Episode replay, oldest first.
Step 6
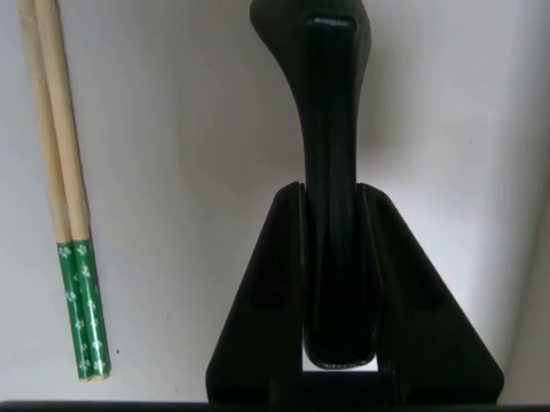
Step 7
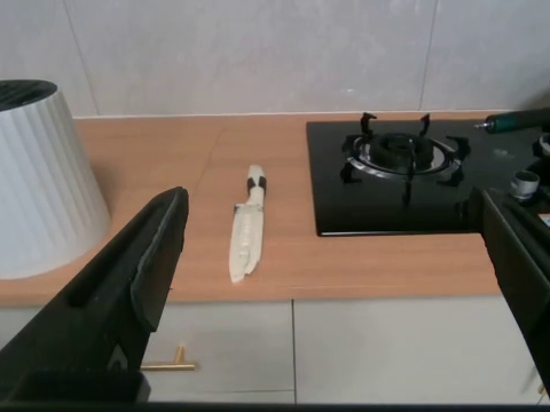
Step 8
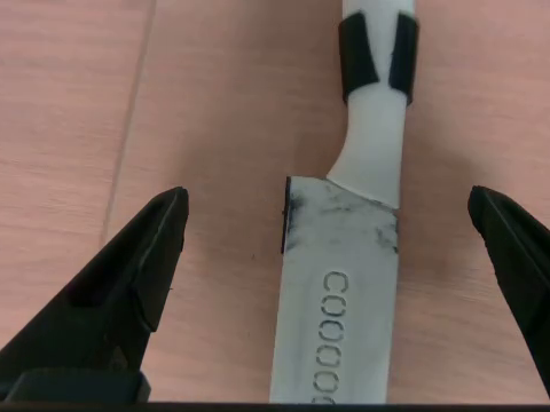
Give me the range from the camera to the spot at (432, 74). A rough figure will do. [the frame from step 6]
Depth: 158 millimeters.
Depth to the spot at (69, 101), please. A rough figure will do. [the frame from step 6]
Somewhere near 179 millimeters.
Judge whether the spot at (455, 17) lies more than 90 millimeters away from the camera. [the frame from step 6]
yes
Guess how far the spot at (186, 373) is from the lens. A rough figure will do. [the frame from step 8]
The spot at (186, 373) sits about 169 millimeters away.
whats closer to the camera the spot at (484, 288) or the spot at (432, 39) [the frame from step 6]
The spot at (432, 39) is nearer the lens.
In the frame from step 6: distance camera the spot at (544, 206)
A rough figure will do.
180 millimeters or so.
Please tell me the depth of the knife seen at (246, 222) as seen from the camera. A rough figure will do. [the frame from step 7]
Its depth is about 529 millimeters.
